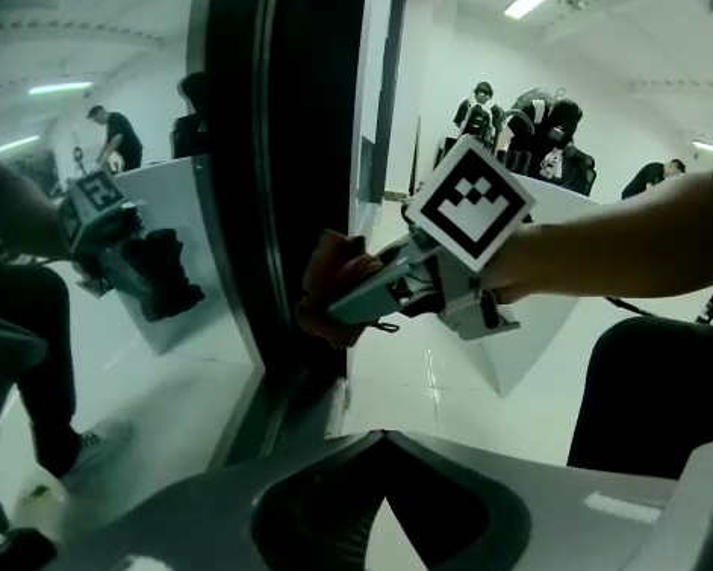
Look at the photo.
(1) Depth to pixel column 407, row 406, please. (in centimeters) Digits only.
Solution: 50.7
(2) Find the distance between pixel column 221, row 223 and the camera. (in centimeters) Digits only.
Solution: 32.3
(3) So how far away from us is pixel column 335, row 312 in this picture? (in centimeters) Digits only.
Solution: 20.6
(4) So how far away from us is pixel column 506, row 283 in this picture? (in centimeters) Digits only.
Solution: 16.6
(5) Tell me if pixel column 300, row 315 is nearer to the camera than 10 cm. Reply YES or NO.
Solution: NO
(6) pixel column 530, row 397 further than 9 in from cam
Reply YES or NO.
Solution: YES
